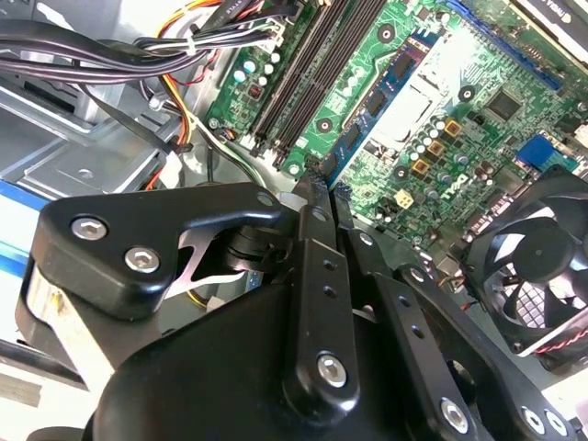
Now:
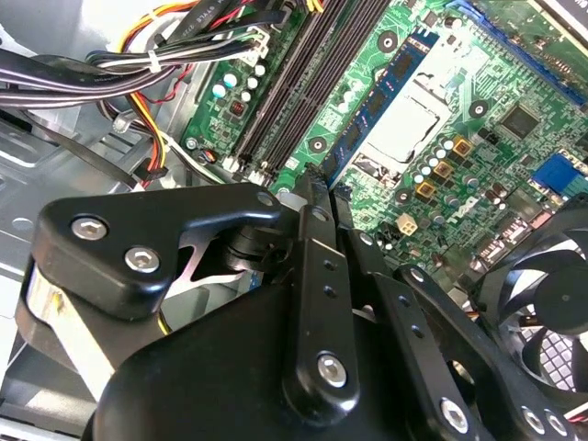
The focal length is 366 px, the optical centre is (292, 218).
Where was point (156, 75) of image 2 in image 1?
[191, 58]
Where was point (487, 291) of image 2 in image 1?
[474, 255]
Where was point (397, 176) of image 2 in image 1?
[395, 154]
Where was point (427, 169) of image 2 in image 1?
[422, 147]
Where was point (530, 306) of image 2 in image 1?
[510, 264]
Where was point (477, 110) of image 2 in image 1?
[465, 95]
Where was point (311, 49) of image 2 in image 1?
[320, 39]
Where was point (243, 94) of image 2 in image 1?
[261, 79]
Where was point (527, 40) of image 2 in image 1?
[505, 31]
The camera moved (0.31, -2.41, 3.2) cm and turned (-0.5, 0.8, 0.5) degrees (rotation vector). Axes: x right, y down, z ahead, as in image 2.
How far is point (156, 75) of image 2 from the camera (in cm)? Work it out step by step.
Match in image 1: (191, 58)
Lens distortion: small
With the camera's turn undone = (191, 58) rotated by (0.5, -0.8, -0.5) degrees = (184, 54)
Parallax in x = 184 - 156 = 28 px
Pixels from centre = 184 - 292 = -108 px
Depth = (focal length * move right - pixels from centre * move ahead) / parallax = (366 * 0.31 - (-108) * 3.2) / 28 = (113.46 - (-345.6)) / 28 = 459.06 / 28 = 16.4 cm
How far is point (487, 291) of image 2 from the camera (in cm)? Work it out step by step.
Match in image 1: (474, 255)
Lens distortion: small
With the camera's turn undone = (474, 255) rotated by (0.5, -0.8, -0.5) degrees = (468, 250)
Parallax in y = 250 - 291 = -41 px
Pixels from centre = 250 - 218 = 32 px
Depth = (focal length * move down - pixels from centre * move ahead) / parallax = (366 * (-2.41) - 32 * 3.2) / (-41) = (-882.06 - 102.4) / (-41) = -984.46 / (-41) = 24.0 cm
